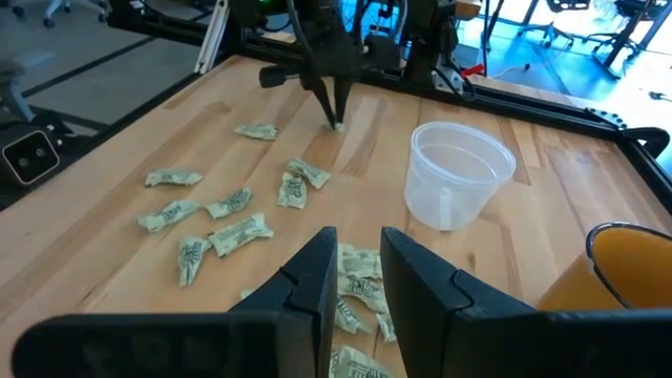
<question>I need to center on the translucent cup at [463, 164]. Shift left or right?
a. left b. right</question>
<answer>b. right</answer>
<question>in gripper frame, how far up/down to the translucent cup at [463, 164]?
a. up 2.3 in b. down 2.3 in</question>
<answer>b. down 2.3 in</answer>
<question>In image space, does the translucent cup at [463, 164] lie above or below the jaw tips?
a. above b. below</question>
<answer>a. above</answer>
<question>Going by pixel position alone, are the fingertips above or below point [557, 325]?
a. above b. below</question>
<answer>a. above</answer>
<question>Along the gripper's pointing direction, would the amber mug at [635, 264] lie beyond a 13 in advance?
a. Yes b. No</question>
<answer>b. No</answer>
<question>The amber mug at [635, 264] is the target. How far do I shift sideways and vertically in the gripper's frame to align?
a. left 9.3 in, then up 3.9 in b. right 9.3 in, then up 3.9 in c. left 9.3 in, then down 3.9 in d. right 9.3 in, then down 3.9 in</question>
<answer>d. right 9.3 in, then down 3.9 in</answer>
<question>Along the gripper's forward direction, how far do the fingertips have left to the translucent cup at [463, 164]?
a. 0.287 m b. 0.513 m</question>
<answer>a. 0.287 m</answer>
